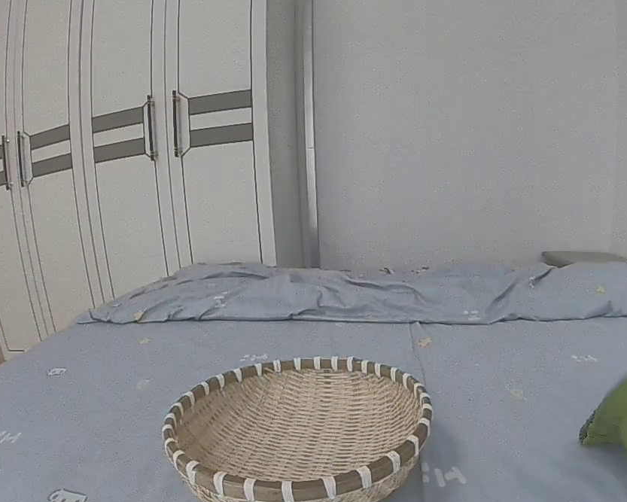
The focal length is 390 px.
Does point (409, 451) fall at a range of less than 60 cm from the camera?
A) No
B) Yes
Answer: B)
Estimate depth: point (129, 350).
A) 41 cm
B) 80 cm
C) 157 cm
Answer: B)
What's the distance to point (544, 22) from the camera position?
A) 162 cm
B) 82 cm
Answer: A)
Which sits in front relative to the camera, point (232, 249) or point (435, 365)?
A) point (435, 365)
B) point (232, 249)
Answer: A)
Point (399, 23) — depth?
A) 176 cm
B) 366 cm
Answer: A)
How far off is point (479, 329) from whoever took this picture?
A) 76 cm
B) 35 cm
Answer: A)
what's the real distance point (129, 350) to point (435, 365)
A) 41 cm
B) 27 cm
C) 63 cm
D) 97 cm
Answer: C)
